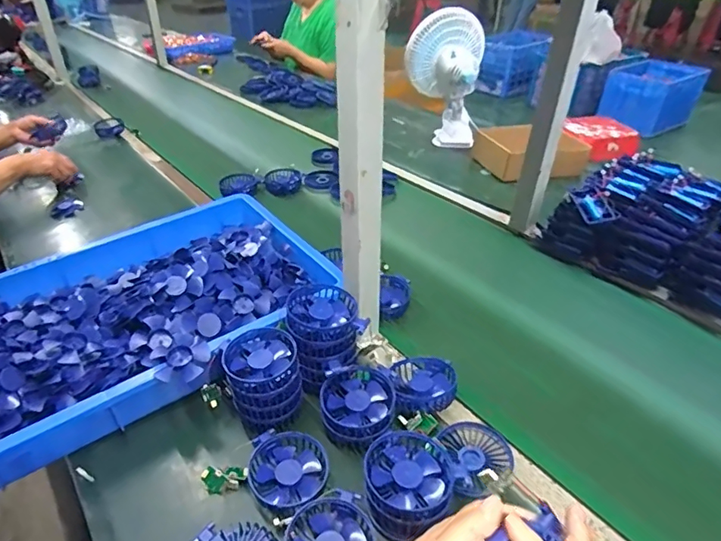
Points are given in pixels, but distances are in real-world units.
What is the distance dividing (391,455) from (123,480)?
0.33 metres

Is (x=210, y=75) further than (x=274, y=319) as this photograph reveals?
Yes

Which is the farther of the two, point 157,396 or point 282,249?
point 282,249

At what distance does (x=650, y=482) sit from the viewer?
2.039 feet

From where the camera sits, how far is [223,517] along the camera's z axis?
1.739ft

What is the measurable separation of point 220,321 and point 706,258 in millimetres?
729

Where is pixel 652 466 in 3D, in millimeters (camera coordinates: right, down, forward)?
(353, 239, 629)

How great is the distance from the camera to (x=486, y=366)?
0.74m

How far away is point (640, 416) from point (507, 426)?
0.16 m

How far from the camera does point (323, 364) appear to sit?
0.61m

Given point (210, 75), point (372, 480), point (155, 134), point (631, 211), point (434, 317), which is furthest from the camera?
point (210, 75)

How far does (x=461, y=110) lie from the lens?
136.8cm

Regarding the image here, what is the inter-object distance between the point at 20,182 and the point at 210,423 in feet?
2.85

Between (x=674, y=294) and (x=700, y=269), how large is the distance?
0.05 meters

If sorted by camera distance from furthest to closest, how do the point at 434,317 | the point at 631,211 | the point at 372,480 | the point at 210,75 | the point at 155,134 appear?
the point at 210,75, the point at 155,134, the point at 631,211, the point at 434,317, the point at 372,480

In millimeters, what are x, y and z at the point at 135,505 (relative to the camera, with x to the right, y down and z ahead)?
(-268, 281, 556)

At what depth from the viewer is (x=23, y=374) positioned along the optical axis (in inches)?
23.02

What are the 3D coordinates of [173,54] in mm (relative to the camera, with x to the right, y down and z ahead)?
(-891, -1030, 2236)

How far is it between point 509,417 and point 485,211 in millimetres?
499

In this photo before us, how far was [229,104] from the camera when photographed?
74.05 inches

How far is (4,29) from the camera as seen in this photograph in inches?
83.18

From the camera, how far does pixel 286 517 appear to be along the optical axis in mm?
504

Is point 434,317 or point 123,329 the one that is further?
point 434,317
